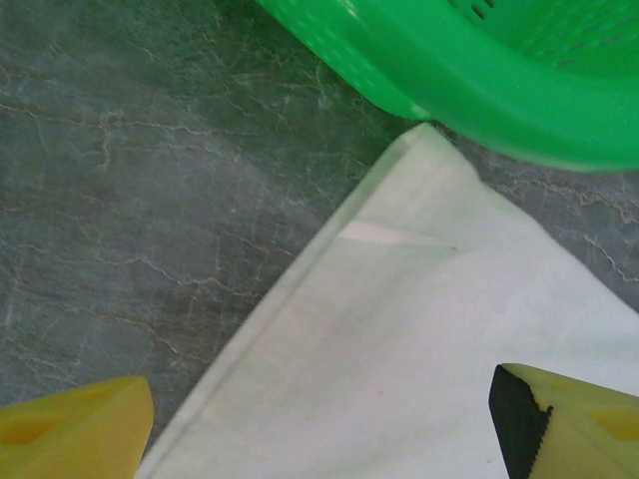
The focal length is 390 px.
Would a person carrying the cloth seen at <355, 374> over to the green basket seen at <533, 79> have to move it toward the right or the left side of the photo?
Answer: right
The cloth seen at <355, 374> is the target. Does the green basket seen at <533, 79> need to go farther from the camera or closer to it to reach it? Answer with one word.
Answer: farther
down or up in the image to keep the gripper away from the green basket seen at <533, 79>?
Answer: down
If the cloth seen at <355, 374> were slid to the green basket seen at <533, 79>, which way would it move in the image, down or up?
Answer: up
